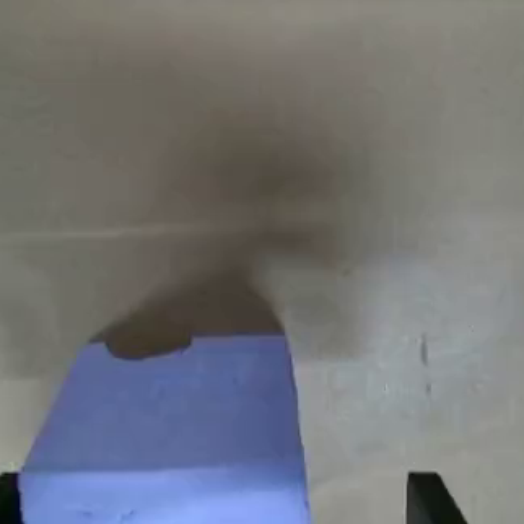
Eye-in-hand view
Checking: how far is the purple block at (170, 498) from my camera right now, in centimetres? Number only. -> 12.1
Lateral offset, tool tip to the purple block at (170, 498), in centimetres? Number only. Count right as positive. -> -0.9
